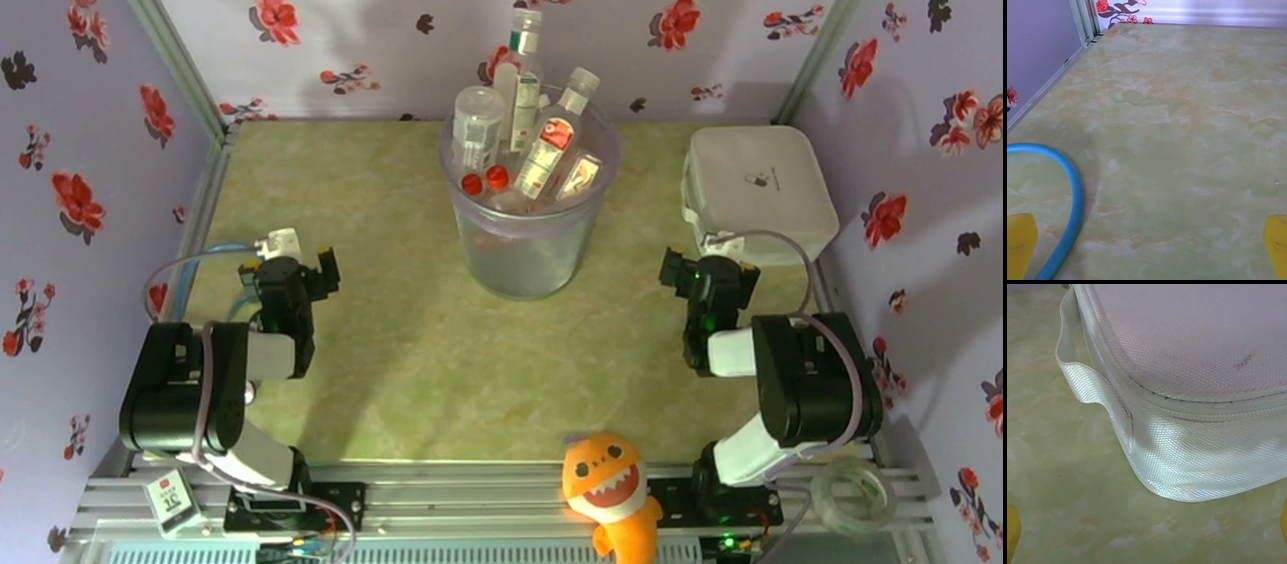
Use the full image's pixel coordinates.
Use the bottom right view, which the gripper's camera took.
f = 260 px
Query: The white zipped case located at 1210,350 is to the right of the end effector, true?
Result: yes
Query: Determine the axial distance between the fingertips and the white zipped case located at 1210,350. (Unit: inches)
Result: 1.9
